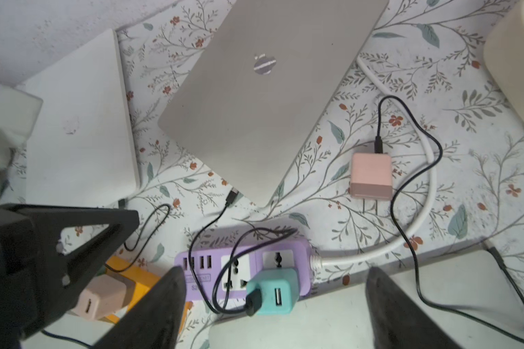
Prompt: Lateral offset, tool tip to the pink charger at (371,177)?
a: left: 10.0 cm
b: right: 10.0 cm
Response: b

Prompt: How close are the fingertips to the purple power strip at (209,258), distance-wise?
a: 20.1 cm
b: 38.3 cm
c: 140.0 cm
d: 73.3 cm
Response: a

Prompt: Quick sanity check: is the laptop at (245,108) closer than 50 cm to the end effector tips?
a: Yes
b: No
Response: a

Prompt: How much reach is still needed along the approach axis to get level with the pink charger at (371,177)?
a: 77.5 cm
b: 25.5 cm
c: 14.6 cm
d: 44.5 cm
Response: c

